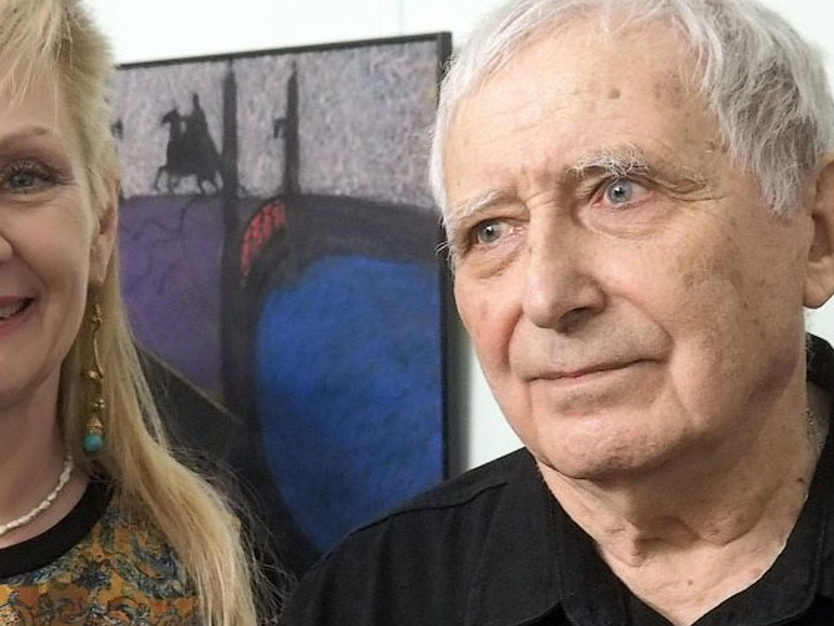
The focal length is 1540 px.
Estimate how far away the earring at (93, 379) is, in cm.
84.5
